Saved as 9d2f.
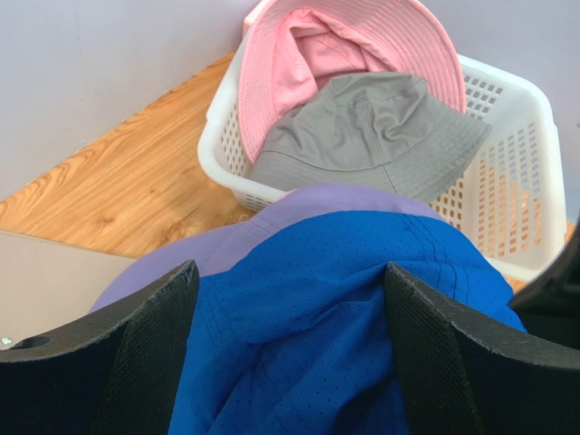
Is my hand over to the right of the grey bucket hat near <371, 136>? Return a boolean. false
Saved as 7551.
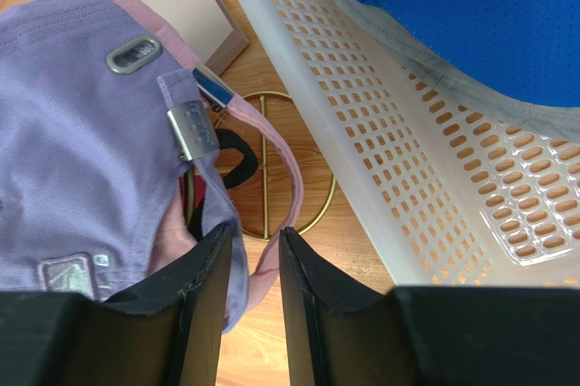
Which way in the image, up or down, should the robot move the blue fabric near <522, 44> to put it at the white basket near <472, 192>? down
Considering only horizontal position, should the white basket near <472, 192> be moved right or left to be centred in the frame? left
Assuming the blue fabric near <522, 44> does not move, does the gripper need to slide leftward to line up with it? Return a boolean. false
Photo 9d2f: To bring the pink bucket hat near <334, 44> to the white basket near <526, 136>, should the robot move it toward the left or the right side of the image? right
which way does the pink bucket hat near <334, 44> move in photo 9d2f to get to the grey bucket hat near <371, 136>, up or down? down
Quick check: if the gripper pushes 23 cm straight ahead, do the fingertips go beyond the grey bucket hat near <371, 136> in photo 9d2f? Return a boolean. false
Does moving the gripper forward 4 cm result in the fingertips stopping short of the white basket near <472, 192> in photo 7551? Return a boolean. true
